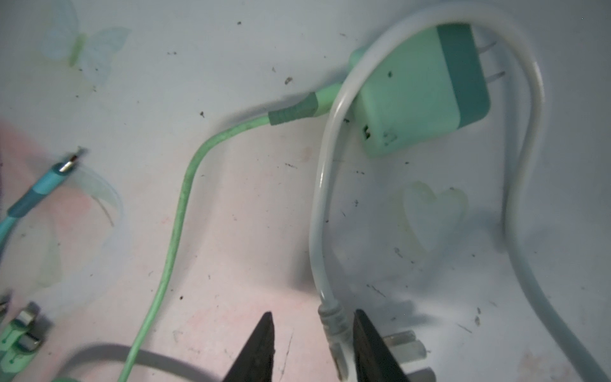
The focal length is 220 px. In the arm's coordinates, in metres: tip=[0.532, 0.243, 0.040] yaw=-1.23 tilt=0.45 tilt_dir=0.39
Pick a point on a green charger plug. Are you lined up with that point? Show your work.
Green charger plug: pixel (423, 96)
Going straight down, the gripper lands at: (309, 300)
Offset right in the picture ≈ 0.046 m
Offset up in the picture ≈ 0.089 m
Picture right, in the arm's axes = (cos(yaw), sin(yaw)) = (cos(-1.23), sin(-1.23)) = (0.334, -0.942)
Picture up, in the arm's axes = (-sin(yaw), cos(yaw)) = (0.942, 0.334)
Move = offset right × picture right + offset up × picture up = 0.046 × (0.334, -0.942) + 0.089 × (0.942, 0.334) = (0.099, -0.014) m
New position = tip + move = (0.532, 0.243) + (0.099, -0.014) = (0.631, 0.229) m
Length of the move = √(0.099² + (-0.014)²) = 0.100 m
Lined up (within 0.02 m)? 0.100 ≥ 0.02, so no
